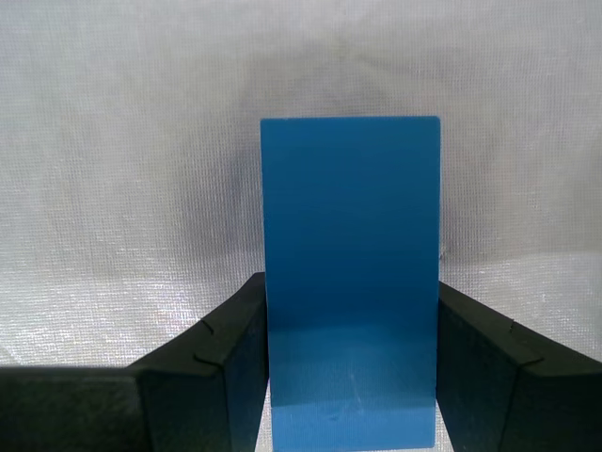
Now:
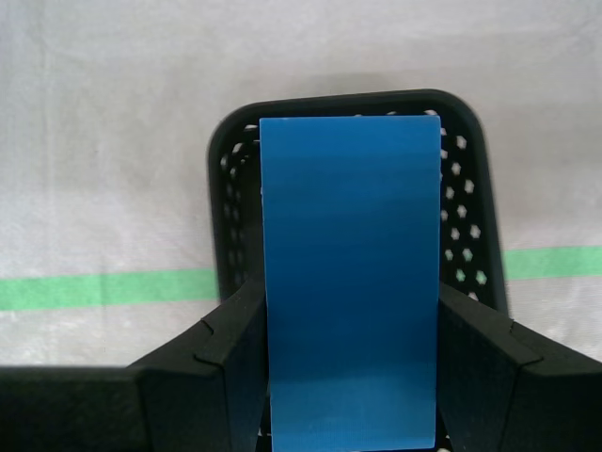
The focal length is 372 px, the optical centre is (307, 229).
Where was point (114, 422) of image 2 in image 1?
on the gripper
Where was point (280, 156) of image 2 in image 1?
moved
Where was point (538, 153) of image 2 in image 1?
out of view
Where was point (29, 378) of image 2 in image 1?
on the gripper
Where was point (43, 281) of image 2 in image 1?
out of view
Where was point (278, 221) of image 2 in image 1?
moved
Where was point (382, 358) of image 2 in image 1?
moved
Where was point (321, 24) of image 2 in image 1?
out of view
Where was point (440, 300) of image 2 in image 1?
on the gripper
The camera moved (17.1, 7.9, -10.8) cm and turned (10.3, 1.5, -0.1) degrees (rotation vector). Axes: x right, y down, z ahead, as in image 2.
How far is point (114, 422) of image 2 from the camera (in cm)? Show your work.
Match in image 1: it moves with the camera, so can't triangulate
Depth ≈ 3.5 cm
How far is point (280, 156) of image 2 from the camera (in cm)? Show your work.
Match in image 1: it moved, so can't triangulate
Depth ≈ 7.9 cm
